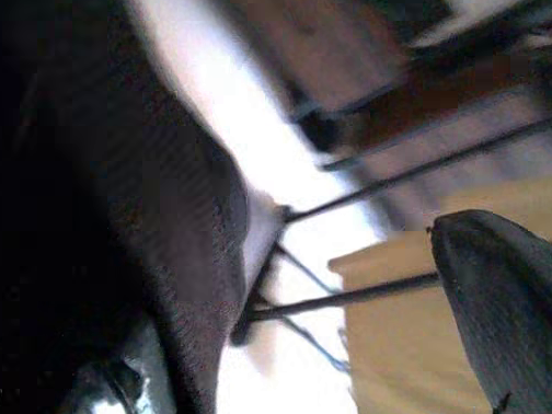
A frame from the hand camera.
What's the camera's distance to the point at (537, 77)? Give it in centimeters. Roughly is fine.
100 cm.
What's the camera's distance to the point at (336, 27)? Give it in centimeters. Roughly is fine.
92 cm.
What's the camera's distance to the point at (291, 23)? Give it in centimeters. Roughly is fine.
93 cm.
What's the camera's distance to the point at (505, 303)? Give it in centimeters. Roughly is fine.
8 cm.
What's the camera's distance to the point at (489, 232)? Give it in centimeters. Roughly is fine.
7 cm.
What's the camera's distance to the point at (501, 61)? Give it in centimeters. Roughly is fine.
95 cm.
